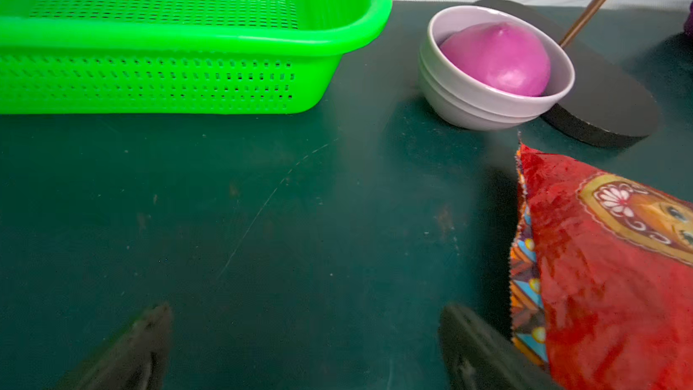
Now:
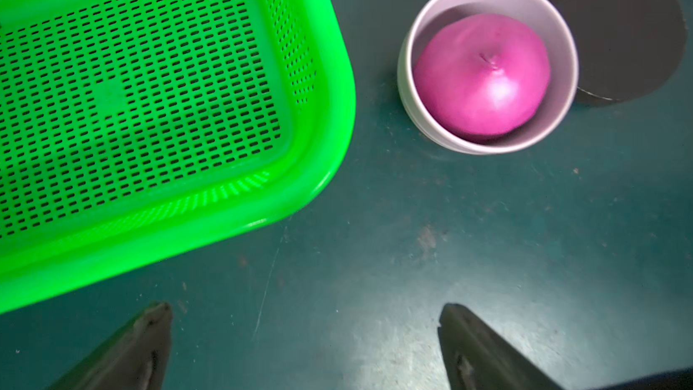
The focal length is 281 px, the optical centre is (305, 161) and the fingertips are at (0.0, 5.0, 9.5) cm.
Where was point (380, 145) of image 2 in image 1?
[396, 129]
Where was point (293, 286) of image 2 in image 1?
[282, 232]
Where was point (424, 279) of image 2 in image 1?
[438, 262]
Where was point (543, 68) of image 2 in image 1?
[544, 54]
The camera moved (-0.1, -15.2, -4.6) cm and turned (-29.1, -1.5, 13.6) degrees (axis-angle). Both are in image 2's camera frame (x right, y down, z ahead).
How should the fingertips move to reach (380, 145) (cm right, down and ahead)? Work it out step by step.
In image 1: (396, 129)
Lens distortion: small
Without the rotation = (396, 129) rotated by (29.1, 1.5, -13.6) degrees = (395, -70)
Shift in y = -70 - 145 = -215 px
Pixels from centre = -70 - 161 = -231 px
Depth = (focal length × move down - pixels from centre × move ahead) / shift = (281 × (-15.2) - (-231) × (-4.6)) / (-215) = (-4271.2 - 1062.6) / (-215) = -5333.8 / (-215) = 24.8 cm
Right of the camera = (x - centre x) × depth / focal length = (380 - 305) × 24.8 / 281 = 6.6 cm
Down from the camera = (y - centre y) × depth / focal length = (145 - 161) × 24.8 / 281 = -1.4 cm
Offset = (right, down, depth) - fingertips = (6.6, -1.4, 24.8) - (0.0, 5.0, 9.5) = (6.6, -6.4, 15.3) cm
Would closing now pinch that exact spot? no
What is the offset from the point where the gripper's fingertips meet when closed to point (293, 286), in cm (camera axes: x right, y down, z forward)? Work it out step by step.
In image 1: (282, 232)
Lens distortion: small
Without the rotation = (282, 232) rotated by (29.1, 1.5, -13.6) degrees = (290, 90)
Shift in y = 90 - 286 = -196 px
Pixels from centre = 90 - 161 = -71 px
Depth = (focal length × move down - pixels from centre × move ahead) / shift = (281 × (-15.2) - (-71) × (-4.6)) / (-196) = (-4271.2 - 326.6) / (-196) = -4597.8 / (-196) = 23.5 cm
Right of the camera ≈ -1.0 cm
Down from the camera ≈ 9.8 cm
Offset = (right, down, depth) - fingertips = (-1.0, 9.8, 23.5) - (0.0, 5.0, 9.5) = (-1.0, 4.8, 14.0) cm
Would closing now pinch that exact spot? no
